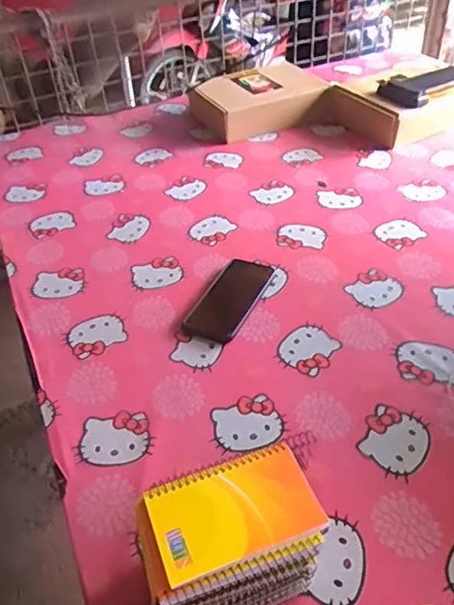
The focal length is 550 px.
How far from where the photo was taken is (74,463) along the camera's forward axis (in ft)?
2.02

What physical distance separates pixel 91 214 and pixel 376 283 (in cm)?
53.4

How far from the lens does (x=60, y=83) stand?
1.32 metres

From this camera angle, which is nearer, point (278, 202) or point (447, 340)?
point (447, 340)

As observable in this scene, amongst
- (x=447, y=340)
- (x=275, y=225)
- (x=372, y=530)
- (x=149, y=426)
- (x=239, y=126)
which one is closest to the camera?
(x=372, y=530)

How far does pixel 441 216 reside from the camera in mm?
946

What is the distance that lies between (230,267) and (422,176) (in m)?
0.46

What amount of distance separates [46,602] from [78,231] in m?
0.90

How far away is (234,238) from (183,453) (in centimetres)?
42.6

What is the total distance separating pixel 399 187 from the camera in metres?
1.02

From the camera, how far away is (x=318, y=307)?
2.590 ft

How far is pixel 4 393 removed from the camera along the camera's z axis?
68.12 inches

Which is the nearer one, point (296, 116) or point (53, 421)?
point (53, 421)

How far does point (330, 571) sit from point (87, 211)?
75.4 cm

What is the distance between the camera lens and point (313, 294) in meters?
0.81

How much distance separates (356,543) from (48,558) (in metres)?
1.09

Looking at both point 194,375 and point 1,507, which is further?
point 1,507

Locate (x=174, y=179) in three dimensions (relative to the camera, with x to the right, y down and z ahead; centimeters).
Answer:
(-10.4, -24.6, 109.0)

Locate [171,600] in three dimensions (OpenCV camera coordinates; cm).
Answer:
(-4.1, 22.0, 40.3)

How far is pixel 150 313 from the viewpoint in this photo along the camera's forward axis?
2.619ft

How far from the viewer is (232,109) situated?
3.933ft

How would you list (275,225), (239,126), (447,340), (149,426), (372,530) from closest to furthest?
(372,530) < (149,426) < (447,340) < (275,225) < (239,126)

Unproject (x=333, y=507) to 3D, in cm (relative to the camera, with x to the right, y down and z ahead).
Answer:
(10.8, 20.9, 55.6)
